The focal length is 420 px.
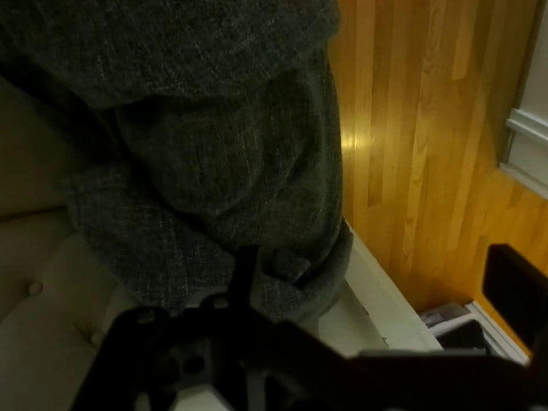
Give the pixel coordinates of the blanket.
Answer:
(236,142)

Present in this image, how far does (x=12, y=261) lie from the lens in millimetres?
705

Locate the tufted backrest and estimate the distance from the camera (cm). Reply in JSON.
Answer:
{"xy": [13, 320], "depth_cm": 64.5}

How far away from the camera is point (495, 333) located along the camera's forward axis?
178.4 centimetres

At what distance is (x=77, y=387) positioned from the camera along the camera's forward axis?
0.59m

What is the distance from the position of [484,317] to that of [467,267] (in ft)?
0.76

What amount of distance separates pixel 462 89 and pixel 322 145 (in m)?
1.12

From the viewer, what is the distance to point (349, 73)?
3.918ft

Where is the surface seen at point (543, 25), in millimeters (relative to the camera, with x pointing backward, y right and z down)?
(-1245, 824, -550)

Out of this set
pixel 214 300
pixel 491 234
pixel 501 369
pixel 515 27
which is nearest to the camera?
pixel 501 369

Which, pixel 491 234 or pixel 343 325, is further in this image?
pixel 491 234

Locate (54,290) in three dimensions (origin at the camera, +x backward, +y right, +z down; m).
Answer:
(-0.678, -0.344, 0.134)

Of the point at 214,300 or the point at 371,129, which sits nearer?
the point at 214,300

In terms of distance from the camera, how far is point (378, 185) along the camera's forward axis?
1.46 m

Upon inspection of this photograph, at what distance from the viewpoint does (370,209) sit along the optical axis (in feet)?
4.96

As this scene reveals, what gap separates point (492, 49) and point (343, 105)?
0.52 meters

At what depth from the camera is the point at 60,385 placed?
591mm

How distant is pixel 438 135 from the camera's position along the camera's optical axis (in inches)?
55.53

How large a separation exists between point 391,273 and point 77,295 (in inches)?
53.73
